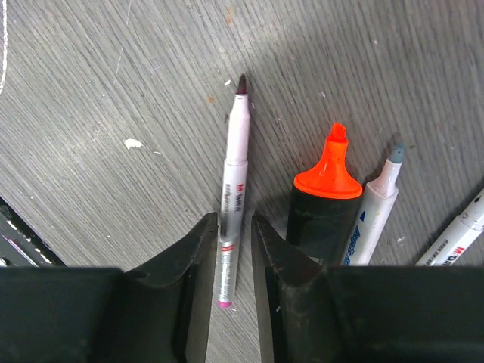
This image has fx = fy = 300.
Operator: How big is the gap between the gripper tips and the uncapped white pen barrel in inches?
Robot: 1.3 inches.
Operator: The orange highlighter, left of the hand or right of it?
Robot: Right.
